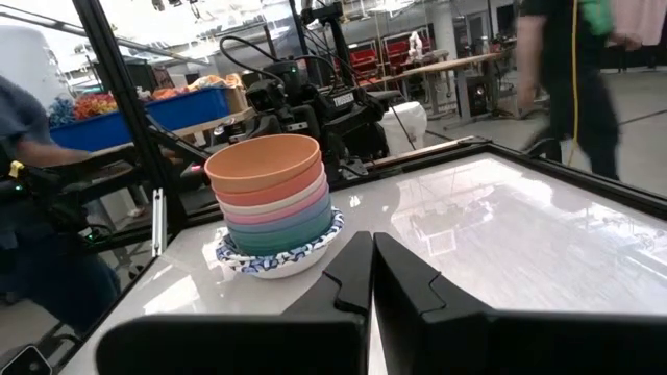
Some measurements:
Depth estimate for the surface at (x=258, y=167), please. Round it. The estimated depth of the surface at (x=258, y=167) from the camera is 52 centimeters.
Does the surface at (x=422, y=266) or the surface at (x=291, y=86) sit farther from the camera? Between the surface at (x=422, y=266) and the surface at (x=291, y=86), the greater distance from the camera belongs to the surface at (x=291, y=86).
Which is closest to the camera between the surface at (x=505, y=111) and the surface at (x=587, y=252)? The nearer to the camera, of the surface at (x=505, y=111) and the surface at (x=587, y=252), is the surface at (x=587, y=252).
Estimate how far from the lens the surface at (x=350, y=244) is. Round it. The photo places the surface at (x=350, y=244) at a depth of 9 centimeters.
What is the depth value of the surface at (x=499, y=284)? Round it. The surface at (x=499, y=284) is at a depth of 38 centimeters.
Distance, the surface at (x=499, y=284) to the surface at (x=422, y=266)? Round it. The straight-line distance between the surface at (x=499, y=284) and the surface at (x=422, y=266) is 35 centimeters.
